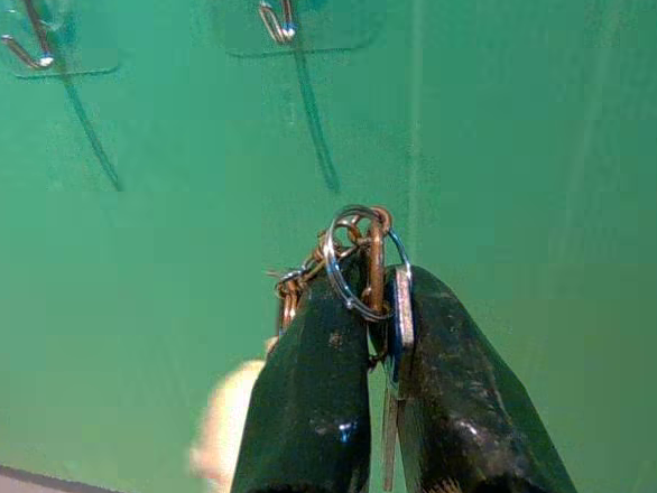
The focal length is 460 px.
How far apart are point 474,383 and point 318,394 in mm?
22

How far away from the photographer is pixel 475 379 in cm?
6.4

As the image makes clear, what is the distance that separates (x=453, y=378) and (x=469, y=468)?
0.012m

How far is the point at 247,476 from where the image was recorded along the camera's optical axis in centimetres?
5.8

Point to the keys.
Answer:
(362,270)

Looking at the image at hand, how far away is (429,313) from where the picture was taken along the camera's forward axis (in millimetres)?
76

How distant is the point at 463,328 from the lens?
0.073m

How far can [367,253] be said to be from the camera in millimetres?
91

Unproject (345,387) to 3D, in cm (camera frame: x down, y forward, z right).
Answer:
(2.0, 6.4, 0.2)

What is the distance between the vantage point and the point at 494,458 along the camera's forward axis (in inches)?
2.22

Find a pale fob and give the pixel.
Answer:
(232, 430)

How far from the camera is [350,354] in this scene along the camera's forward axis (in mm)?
70

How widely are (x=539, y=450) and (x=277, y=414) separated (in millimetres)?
35

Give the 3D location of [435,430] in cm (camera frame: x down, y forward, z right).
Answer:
(2.6, 6.3, 1.5)

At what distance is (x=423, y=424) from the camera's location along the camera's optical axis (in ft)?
0.217
